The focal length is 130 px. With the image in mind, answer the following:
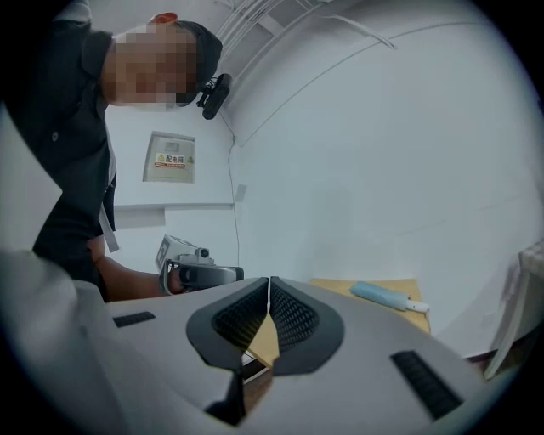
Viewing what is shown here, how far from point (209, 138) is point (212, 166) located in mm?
396

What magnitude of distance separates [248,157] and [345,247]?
4.043 feet

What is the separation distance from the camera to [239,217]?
1449 mm

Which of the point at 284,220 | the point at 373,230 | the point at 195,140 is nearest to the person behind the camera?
the point at 373,230

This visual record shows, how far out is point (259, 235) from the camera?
1231 mm

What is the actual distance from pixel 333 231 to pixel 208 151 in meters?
1.520

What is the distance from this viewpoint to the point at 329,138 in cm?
71.6

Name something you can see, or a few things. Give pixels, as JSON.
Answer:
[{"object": "umbrella", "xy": [384, 296]}]

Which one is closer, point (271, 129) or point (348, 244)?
point (348, 244)

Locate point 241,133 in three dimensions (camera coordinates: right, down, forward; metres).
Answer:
(-0.373, -1.005, 1.390)

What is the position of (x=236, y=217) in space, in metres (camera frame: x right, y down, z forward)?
(-0.410, 0.010, 1.443)

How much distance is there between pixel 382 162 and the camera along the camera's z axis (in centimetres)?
52.6

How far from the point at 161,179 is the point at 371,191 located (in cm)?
164.6

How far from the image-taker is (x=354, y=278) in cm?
66.0

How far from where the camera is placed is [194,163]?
121.1 centimetres

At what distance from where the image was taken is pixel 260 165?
117.5cm

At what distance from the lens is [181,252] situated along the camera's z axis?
206 mm

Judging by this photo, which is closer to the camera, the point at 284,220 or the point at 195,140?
the point at 284,220
